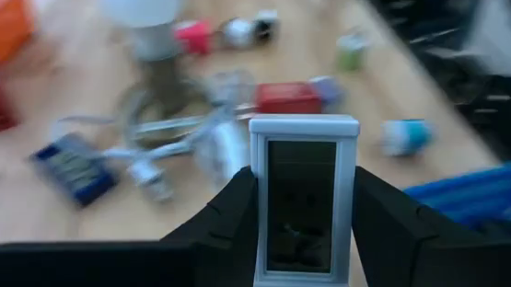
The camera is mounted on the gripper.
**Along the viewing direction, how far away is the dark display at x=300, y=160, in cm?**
9.1 centimeters

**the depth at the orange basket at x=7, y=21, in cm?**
32.8 centimeters

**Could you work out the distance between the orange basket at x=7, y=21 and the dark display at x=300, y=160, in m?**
0.409 meters

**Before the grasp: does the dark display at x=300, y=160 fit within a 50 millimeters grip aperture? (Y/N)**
Y

